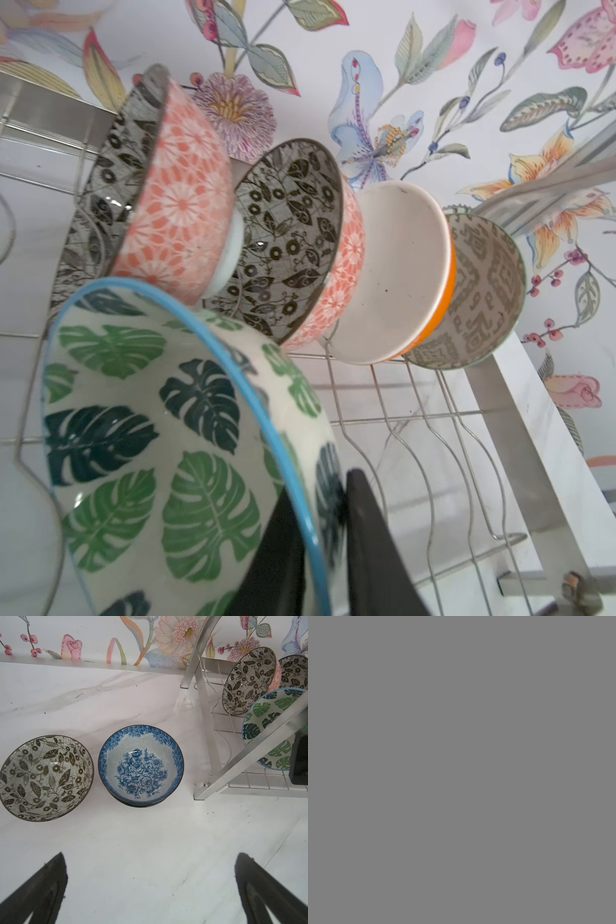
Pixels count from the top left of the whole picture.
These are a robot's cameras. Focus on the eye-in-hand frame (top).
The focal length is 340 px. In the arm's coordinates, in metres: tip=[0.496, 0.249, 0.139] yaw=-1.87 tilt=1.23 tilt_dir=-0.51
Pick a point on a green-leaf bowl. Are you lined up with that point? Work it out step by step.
Green-leaf bowl: at (163, 426)
Where the gripper would land if lowered vertically: (265, 519)
Error right in the picture ≈ -0.040 m
Error up in the picture ≈ 0.028 m
Picture right, in the arm's axes = (cos(yaw), sin(yaw)) = (cos(-1.87), sin(-1.87)) = (-0.295, -0.956)
Picture up, in the arm's axes = (-sin(yaw), cos(yaw)) = (0.956, -0.295)
Move = error right · picture right + error up · picture up = -0.040 · (-0.295, -0.956) + 0.028 · (0.956, -0.295) = (0.039, 0.030) m
New position = tip + move = (0.496, 0.249) + (0.039, 0.030) = (0.535, 0.279) m
Length of the move = √(0.039² + 0.030²) = 0.049 m
Lined up (within 0.02 m)? 0.049 ≥ 0.02, so no
